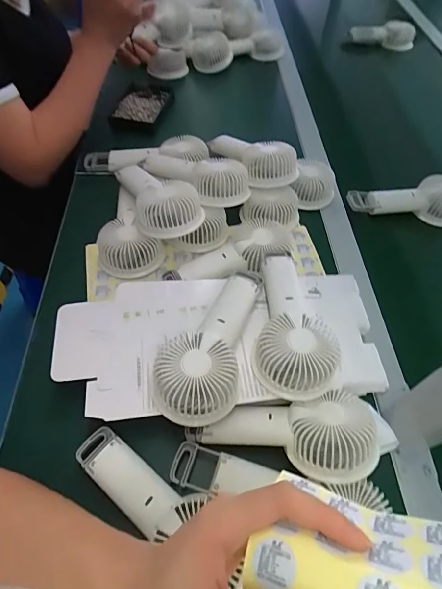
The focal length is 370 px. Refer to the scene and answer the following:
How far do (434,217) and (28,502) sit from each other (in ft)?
2.107

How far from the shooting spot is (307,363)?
35.6 centimetres

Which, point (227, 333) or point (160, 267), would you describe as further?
point (160, 267)

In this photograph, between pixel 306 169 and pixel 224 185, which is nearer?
pixel 224 185

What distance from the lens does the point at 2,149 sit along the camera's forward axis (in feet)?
1.891

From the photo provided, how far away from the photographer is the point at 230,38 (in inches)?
34.47

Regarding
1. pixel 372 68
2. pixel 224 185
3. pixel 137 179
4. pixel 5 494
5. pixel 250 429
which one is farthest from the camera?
pixel 372 68

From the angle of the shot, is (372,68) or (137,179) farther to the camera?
(372,68)

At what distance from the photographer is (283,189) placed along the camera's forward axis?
54.8 centimetres

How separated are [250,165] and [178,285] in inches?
8.68

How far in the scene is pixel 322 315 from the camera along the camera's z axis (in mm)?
433

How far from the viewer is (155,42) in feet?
2.389

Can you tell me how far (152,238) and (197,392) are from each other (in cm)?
22.0

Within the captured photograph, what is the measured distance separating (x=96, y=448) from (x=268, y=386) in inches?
6.93

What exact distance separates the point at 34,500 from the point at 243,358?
0.219 m

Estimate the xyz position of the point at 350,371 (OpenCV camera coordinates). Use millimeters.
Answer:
(136, 81, 391)

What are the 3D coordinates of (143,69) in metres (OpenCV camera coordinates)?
(-0.158, -0.457, 0.754)

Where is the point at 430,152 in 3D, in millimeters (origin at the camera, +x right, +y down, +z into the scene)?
(658, -444, 1161)

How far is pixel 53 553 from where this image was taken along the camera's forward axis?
25.9cm

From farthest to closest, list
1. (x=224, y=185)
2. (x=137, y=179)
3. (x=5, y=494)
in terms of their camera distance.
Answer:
1. (x=137, y=179)
2. (x=224, y=185)
3. (x=5, y=494)

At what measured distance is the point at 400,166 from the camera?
1217 mm

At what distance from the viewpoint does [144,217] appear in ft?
1.536

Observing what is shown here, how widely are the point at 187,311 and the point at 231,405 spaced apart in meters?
0.121
